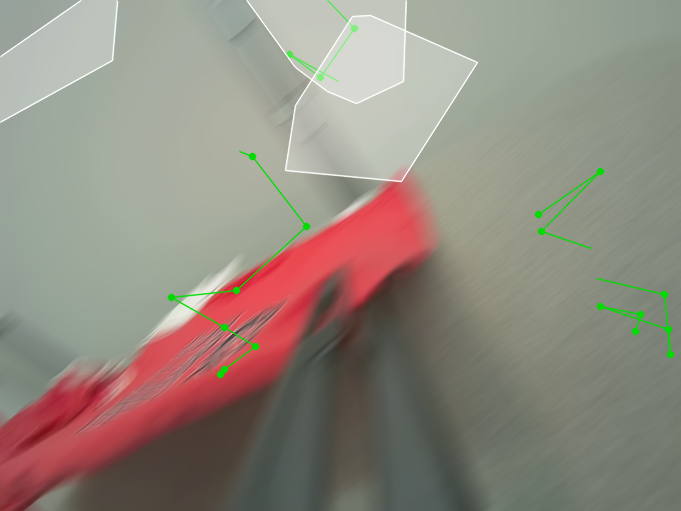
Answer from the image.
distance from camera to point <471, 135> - 41 cm
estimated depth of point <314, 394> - 7 cm
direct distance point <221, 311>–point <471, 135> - 36 cm
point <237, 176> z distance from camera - 73 cm
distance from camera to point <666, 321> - 16 cm
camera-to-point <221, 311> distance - 40 cm
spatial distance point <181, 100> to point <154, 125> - 8 cm
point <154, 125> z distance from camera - 67 cm
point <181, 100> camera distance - 65 cm
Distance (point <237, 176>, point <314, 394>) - 72 cm
